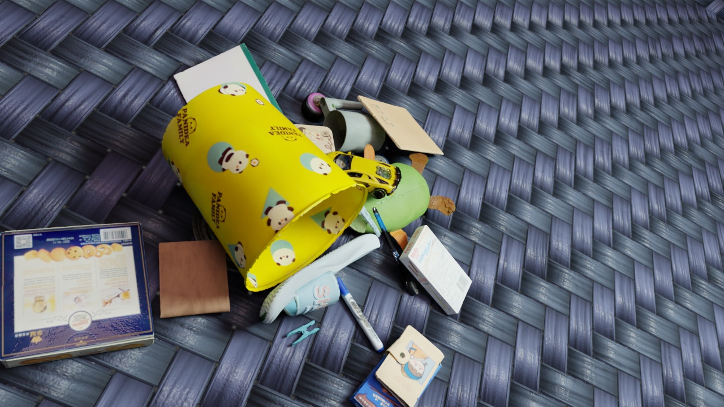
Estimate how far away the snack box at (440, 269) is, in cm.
96.9
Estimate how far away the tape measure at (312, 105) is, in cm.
107.6
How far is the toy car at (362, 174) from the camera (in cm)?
92.7
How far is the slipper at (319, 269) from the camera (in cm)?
84.4
